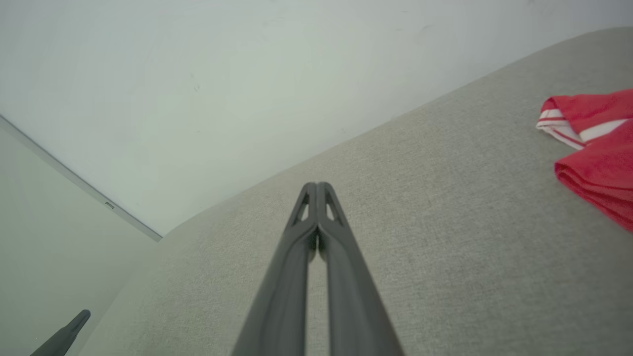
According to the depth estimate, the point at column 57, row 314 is 78.4 cm from the camera.
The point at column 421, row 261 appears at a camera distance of 20.1 cm.
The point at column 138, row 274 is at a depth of 57.4 cm.
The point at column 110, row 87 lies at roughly 68.7 cm from the camera.
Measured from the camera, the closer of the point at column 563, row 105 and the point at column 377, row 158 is the point at column 563, row 105.
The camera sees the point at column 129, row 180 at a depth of 91.2 cm.
